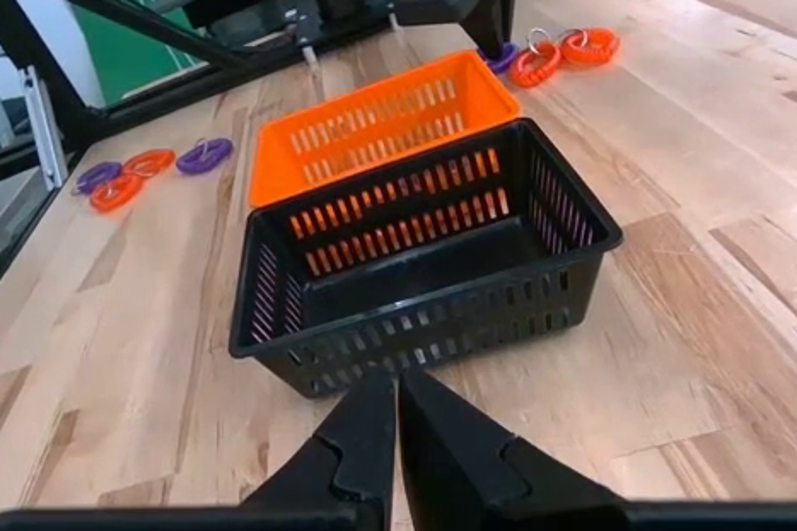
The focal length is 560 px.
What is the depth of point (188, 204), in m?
0.470
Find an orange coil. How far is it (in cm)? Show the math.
Position in the image: (587, 45)
Endpoints: (560, 46), (618, 46)
Apparent size = 618 - 560 = 58 px
True size ≈ 4.3 cm
Depth = focal length · true size / apparent size = 560 · 4.3 / 58 = 41.5 cm
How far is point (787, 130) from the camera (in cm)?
28.6
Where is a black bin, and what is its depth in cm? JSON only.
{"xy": [425, 263], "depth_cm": 30.3}
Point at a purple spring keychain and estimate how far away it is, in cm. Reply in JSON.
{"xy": [212, 152], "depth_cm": 53.1}
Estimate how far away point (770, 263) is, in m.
0.228
